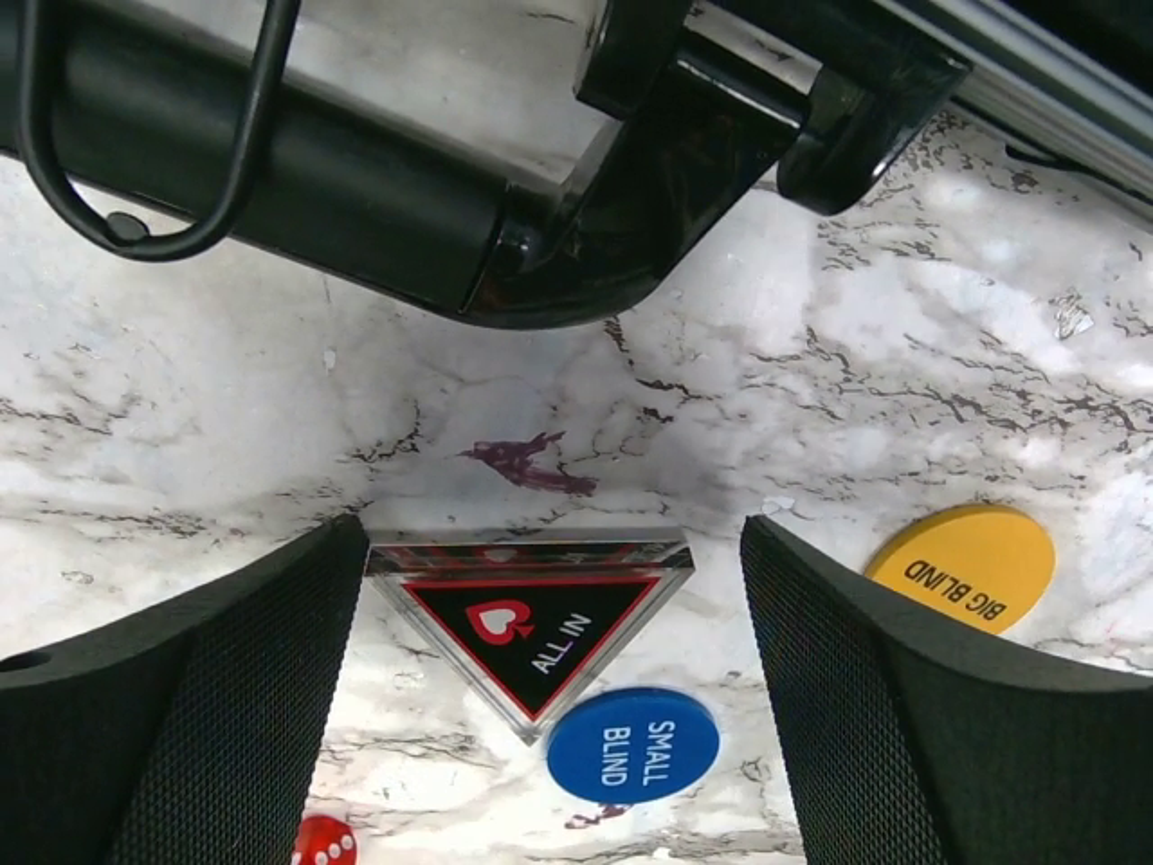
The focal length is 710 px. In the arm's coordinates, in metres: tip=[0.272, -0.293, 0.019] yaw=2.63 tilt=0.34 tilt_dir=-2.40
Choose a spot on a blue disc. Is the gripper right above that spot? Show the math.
Blue disc: at (631, 746)
Where the gripper would land: (548, 513)
Gap right in the image ≈ 0.020 m
Gap up in the image ≈ -0.081 m
Image right, in the arm's axes = (cos(yaw), sin(yaw)) = (cos(2.63), sin(2.63)) = (-0.872, 0.490)
Image up, in the arm's axes = (-sin(yaw), cos(yaw)) = (-0.490, -0.872)
Move = gap right × image right + gap up × image up = 0.020 × (-0.872, 0.490) + (-0.081) × (-0.490, -0.872) = (0.022, 0.080) m
Target = tip + move = (0.272, -0.293) + (0.022, 0.080) = (0.294, -0.213) m
Length of the move = √(0.022² + 0.080²) = 0.083 m
Lined up (within 0.02 m)? 0.083 ≥ 0.02, so no
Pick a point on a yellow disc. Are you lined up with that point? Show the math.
Yellow disc: at (979, 563)
Where the gripper would land: (548, 513)
Gap right in the image ≈ 0.102 m
Gap up in the image ≈ -0.018 m
Image right, in the arm's axes = (cos(yaw), sin(yaw)) = (cos(2.63), sin(2.63)) = (-0.872, 0.490)
Image up, in the arm's axes = (-sin(yaw), cos(yaw)) = (-0.490, -0.872)
Move = gap right × image right + gap up × image up = 0.102 × (-0.872, 0.490) + (-0.018) × (-0.490, -0.872) = (-0.080, 0.066) m
Target = tip + move = (0.272, -0.293) + (-0.080, 0.066) = (0.192, -0.227) m
Length of the move = √((-0.080)² + 0.066²) = 0.104 m
Lined up (within 0.02 m)? 0.104 ≥ 0.02, so no
